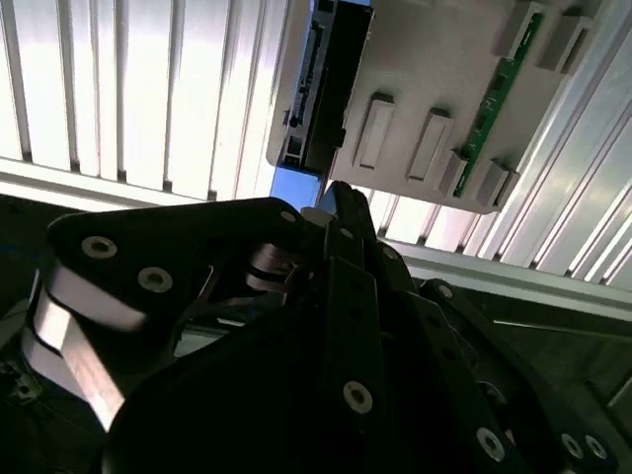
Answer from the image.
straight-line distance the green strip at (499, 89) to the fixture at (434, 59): 5.1 cm.
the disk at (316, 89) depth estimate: 15.7 cm.
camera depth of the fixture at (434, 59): 28.5 cm.
